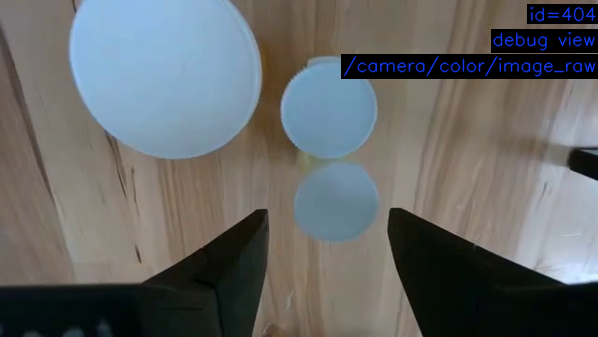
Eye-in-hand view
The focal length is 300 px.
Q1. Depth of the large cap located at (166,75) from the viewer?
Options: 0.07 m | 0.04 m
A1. 0.07 m

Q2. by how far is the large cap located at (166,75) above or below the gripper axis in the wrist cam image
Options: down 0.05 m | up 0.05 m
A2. up 0.05 m

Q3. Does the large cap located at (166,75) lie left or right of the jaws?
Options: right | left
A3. left

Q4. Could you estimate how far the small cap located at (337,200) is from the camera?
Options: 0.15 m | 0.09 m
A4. 0.09 m

